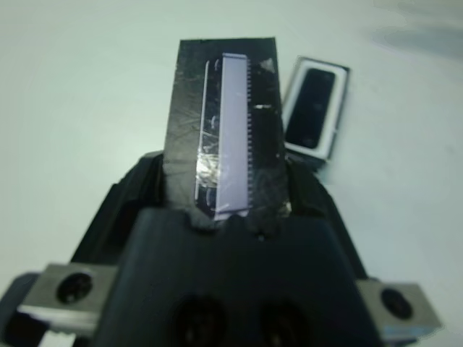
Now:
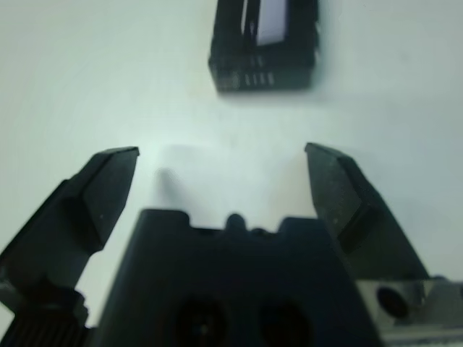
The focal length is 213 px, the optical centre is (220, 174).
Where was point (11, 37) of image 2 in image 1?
[127, 80]
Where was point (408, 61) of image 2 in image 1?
[392, 190]
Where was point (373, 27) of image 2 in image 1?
[375, 161]
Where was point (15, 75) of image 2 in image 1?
[125, 109]
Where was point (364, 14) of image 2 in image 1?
[371, 151]
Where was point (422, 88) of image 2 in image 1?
[398, 211]
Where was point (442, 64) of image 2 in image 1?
[415, 199]
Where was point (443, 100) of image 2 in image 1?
[410, 223]
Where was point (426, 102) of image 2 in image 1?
[398, 221]
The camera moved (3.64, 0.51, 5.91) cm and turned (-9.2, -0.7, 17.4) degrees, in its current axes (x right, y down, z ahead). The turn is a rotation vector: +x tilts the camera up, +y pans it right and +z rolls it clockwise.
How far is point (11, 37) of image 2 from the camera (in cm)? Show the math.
Same point in image 1: (127, 80)
Lens distortion: too large to triangulate
Depth by eye ~ 16.5 cm
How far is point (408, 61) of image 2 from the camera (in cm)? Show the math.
Same point in image 1: (392, 190)
Lens distortion: small
With the camera's turn undone = (392, 190) rotated by (9.2, 0.7, -17.4) degrees = (392, 102)
Disparity in y = 102 - 61 = 41 px
Pixels from centre = 102 - 174 = -72 px
Depth = (focal length * move down - pixels from centre * move ahead) / disparity = (213 * 0.51 - (-72) * 5.91) / 41 = (108.63 - (-425.52)) / 41 = 534.15 / 41 = 13.0 cm
